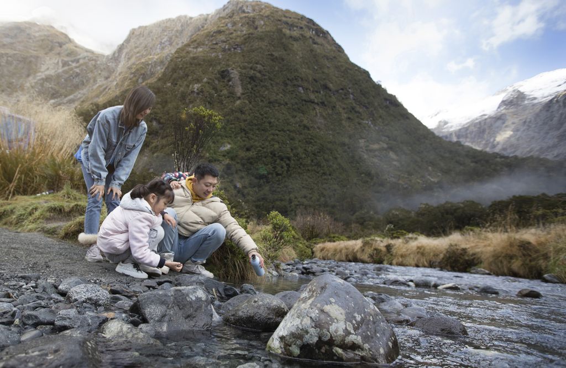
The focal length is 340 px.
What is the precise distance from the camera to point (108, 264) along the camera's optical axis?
3.98m

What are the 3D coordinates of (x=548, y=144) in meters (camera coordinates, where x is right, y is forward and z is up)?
(58.13, 74.88, 8.61)

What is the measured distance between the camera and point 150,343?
2.07 m

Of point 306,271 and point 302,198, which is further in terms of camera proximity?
point 302,198

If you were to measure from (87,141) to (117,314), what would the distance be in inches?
108

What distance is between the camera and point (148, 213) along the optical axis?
11.6 feet

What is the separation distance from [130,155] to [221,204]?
1381mm

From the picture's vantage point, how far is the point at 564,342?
289 centimetres

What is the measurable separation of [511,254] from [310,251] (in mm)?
9437

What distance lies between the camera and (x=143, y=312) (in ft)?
7.82

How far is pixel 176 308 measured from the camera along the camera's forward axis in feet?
8.13

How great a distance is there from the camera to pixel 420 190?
71.1 m

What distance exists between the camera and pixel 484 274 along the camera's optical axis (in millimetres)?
10289

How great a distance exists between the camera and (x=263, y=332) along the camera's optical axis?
2.69 meters

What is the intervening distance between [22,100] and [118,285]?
839cm

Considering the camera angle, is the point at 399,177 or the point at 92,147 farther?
the point at 399,177

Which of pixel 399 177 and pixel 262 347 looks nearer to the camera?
pixel 262 347

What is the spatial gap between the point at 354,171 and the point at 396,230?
4925 centimetres

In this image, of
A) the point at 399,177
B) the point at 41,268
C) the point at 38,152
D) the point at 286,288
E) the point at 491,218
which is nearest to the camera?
the point at 41,268

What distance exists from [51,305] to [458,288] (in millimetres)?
7011

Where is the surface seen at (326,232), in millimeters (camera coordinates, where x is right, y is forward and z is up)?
(3227, 25391, -3617)

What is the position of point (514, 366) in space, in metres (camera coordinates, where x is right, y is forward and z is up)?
(1.49, 2.21, -1.18)

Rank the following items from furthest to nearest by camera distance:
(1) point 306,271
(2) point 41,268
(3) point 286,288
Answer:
(1) point 306,271 → (3) point 286,288 → (2) point 41,268
